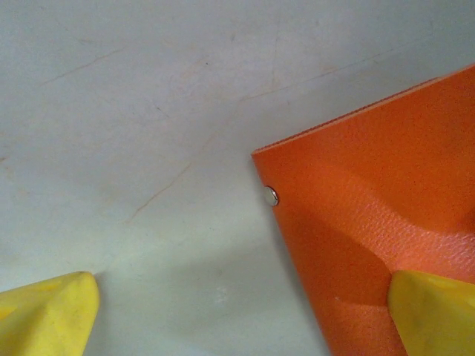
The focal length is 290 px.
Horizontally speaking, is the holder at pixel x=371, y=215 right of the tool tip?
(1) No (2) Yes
(2)
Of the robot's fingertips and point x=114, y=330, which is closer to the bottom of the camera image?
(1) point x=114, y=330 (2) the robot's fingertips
(1)
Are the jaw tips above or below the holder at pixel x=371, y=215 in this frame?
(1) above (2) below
(2)
